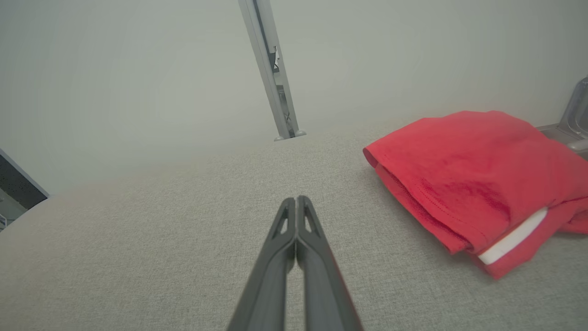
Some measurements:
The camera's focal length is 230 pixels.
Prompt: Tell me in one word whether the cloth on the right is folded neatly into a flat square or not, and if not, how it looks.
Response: Crumpled

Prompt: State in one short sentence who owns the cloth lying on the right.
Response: The photo can't show who owns the cloth.

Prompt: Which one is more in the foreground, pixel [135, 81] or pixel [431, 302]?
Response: Between pixel [135, 81] and pixel [431, 302], the one closer to the camera is pixel [431, 302].

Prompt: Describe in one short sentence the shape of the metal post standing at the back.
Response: It is long, straight and narrow.

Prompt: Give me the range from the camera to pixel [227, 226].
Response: The picture puts pixel [227, 226] at a depth of 29.4 centimeters.

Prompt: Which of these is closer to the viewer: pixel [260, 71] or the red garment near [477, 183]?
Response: Of pixel [260, 71] and the red garment near [477, 183], the one in front from the camera's view is the red garment near [477, 183].

